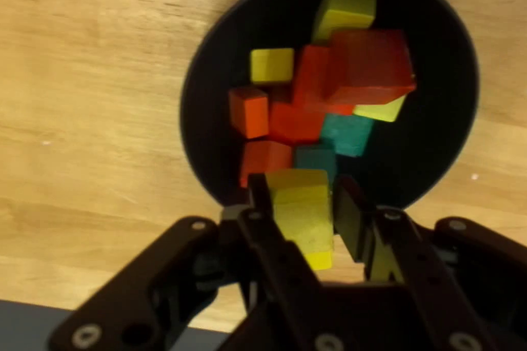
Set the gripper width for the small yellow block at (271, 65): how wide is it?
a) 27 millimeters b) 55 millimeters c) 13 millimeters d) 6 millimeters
a
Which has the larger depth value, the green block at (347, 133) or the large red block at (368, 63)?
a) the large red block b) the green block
b
